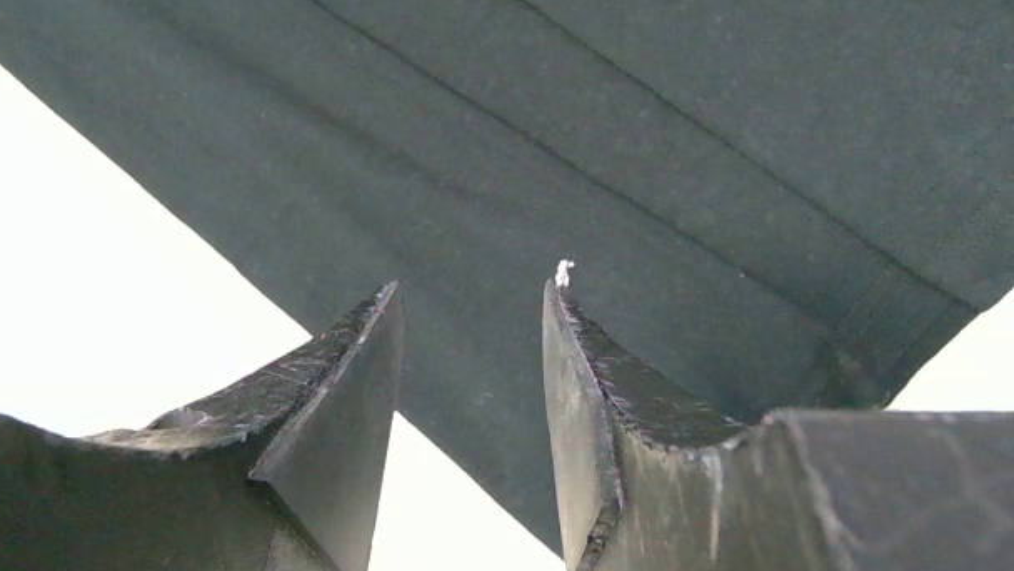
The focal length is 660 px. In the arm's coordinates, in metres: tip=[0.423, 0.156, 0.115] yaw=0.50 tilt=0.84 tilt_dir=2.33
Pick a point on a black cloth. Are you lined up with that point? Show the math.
Black cloth: at (697, 60)
Where the gripper would land if it went straight down: (556, 250)
Gap right in the image: about 0.049 m
Gap up in the image: about 0.068 m
Image right, in the arm's axes = (cos(yaw), sin(yaw)) = (cos(0.50), sin(0.50)) = (0.878, 0.479)
Image up, in the arm's axes = (-sin(yaw), cos(yaw)) = (-0.479, 0.878)
Move = gap right * image right + gap up * image up = 0.049 * (0.878, 0.479) + 0.068 * (-0.479, 0.878) = (0.010, 0.083) m
Target = tip + move = (0.423, 0.156) + (0.010, 0.083) = (0.433, 0.239) m
Distance to move = sqrt(0.010^2 + 0.083^2) = 0.084 m
Lined up (within 0.02 m)? 0.084 >= 0.02, so no
